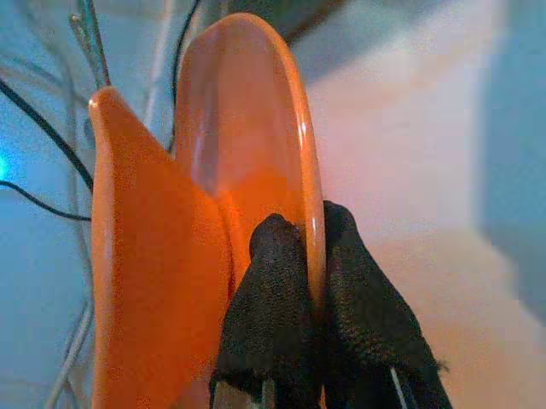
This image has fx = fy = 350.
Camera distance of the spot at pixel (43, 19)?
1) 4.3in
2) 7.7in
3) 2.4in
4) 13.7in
4) 13.7in
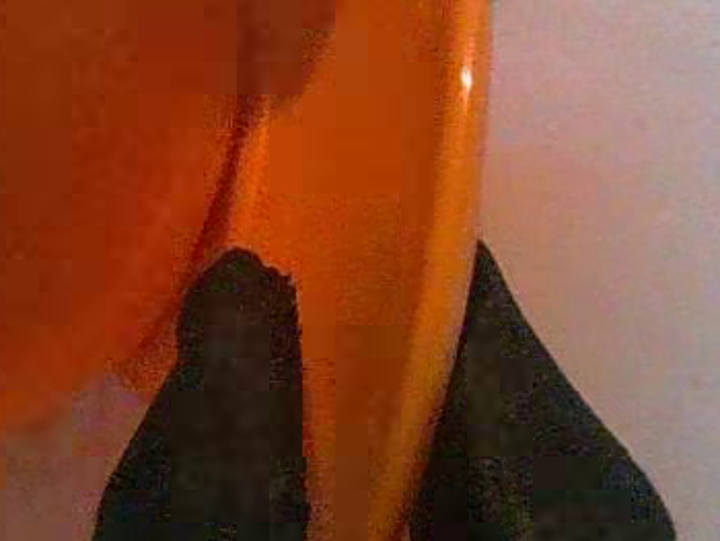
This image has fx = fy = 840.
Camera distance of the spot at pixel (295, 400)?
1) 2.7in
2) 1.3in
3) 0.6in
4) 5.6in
1) 2.7in
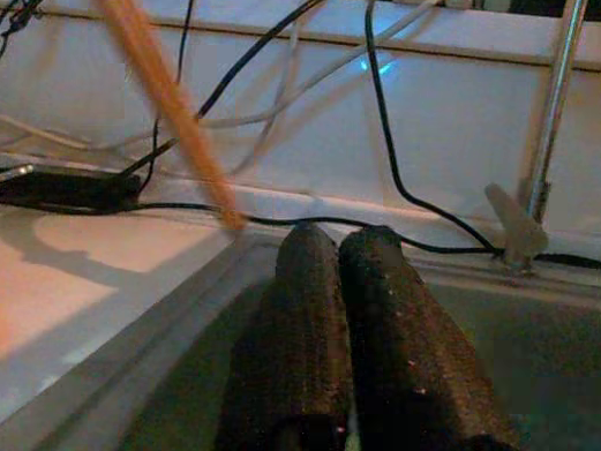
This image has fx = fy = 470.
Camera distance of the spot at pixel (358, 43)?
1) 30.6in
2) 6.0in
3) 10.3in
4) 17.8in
4) 17.8in
